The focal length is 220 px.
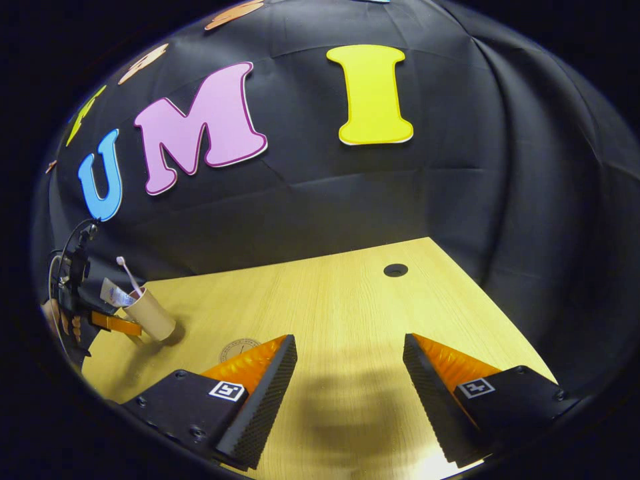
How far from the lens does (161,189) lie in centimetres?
44.1

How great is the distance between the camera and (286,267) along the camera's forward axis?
1.836 ft

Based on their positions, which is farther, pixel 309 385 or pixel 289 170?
pixel 289 170

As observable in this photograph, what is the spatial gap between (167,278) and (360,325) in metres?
0.724

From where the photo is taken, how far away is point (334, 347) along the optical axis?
0.896 feet

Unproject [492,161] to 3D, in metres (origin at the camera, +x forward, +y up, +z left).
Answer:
(0.360, 0.225, -0.409)

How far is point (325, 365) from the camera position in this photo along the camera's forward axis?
243 mm

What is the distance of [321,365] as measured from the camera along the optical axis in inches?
9.65

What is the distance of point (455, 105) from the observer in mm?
320

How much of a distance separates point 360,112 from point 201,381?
0.494 meters

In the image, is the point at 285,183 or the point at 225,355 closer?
the point at 225,355

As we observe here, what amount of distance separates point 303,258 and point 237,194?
0.838 feet

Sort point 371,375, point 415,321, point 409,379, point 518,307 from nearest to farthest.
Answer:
point 409,379, point 371,375, point 415,321, point 518,307

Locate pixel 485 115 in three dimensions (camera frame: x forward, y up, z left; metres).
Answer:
(0.309, 0.347, -0.380)

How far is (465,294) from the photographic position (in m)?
0.297

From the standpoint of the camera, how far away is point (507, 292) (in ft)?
1.249

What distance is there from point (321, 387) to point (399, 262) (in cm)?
33.6

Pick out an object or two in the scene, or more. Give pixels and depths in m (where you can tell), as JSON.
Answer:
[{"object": "coaster", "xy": [237, 347], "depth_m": 0.300}, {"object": "cup", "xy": [151, 315]}]
